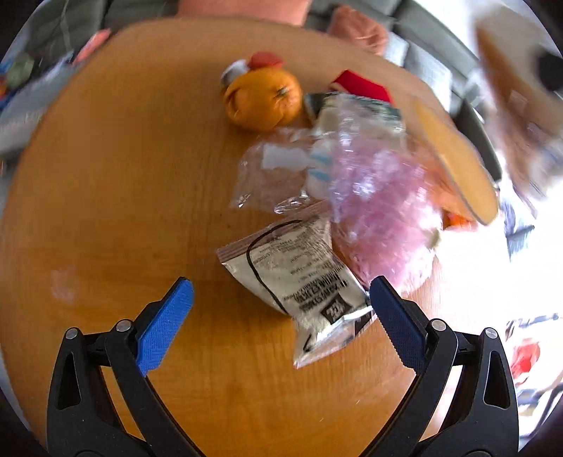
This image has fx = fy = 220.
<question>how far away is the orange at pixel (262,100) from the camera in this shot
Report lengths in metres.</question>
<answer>0.151 meters</answer>
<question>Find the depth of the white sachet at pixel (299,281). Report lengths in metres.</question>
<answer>0.121 meters</answer>
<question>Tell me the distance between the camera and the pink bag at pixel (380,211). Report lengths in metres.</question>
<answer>0.123 meters</answer>
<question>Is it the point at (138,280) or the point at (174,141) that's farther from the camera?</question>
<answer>the point at (174,141)</answer>
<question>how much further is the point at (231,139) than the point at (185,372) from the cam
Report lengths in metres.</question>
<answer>0.065 meters</answer>
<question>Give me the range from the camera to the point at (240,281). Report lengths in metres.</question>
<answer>0.124 meters</answer>
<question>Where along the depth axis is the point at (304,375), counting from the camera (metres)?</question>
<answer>0.125 meters</answer>
